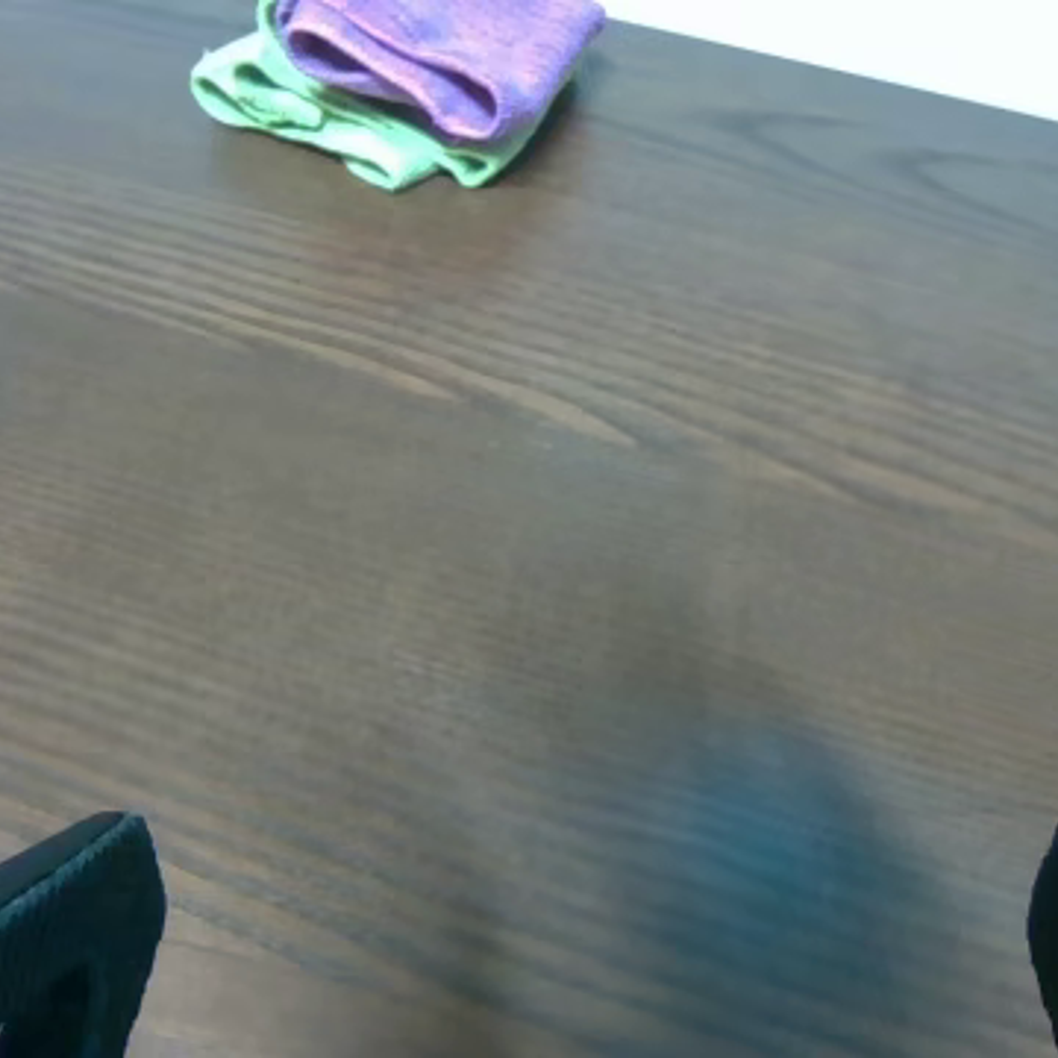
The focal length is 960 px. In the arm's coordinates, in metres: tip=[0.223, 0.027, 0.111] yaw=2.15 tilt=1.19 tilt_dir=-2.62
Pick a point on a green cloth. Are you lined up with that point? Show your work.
Green cloth: at (251, 89)
Spot straight below the gripper: below the picture
Offset right in the picture ≈ -0.129 m
Offset up in the picture ≈ 0.362 m
Picture right, in the arm's axes = (cos(yaw), sin(yaw)) = (cos(2.15), sin(2.15)) = (-0.547, 0.837)
Picture up, in the arm's axes = (-sin(yaw), cos(yaw)) = (-0.837, -0.547)
Move = offset right × picture right + offset up × picture up = -0.129 × (-0.547, 0.837) + 0.362 × (-0.837, -0.547) = (-0.232, -0.306) m
New position = tip + move = (0.223, 0.027) + (-0.232, -0.306) = (-0.009, -0.279) m
Length of the move = √((-0.232)² + (-0.306)²) = 0.384 m
Lined up (within 0.02 m)? 0.384 ≥ 0.02, so no
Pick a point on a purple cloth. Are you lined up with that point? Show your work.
Purple cloth: at (454, 57)
Spot straight below the gripper: below the picture
Offset right in the picture ≈ -0.044 m
Offset up in the picture ≈ 0.345 m
Picture right, in the arm's axes = (cos(yaw), sin(yaw)) = (cos(2.15), sin(2.15)) = (-0.547, 0.837)
Picture up, in the arm's axes = (-sin(yaw), cos(yaw)) = (-0.837, -0.547)
Move = offset right × picture right + offset up × picture up = -0.044 × (-0.547, 0.837) + 0.345 × (-0.837, -0.547) = (-0.265, -0.226) m
New position = tip + move = (0.223, 0.027) + (-0.265, -0.226) = (-0.042, -0.199) m
Length of the move = √((-0.265)² + (-0.226)²) = 0.348 m
Lined up (within 0.02 m)? 0.348 ≥ 0.02, so no
